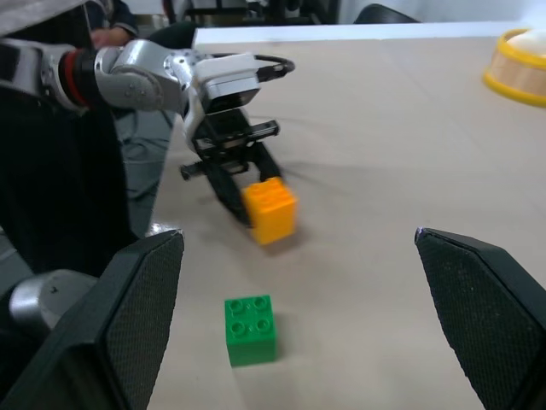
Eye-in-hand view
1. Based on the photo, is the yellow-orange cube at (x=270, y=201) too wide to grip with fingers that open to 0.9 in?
yes
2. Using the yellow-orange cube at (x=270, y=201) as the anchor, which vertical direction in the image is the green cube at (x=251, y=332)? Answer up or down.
down
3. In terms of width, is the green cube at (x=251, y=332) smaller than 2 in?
yes
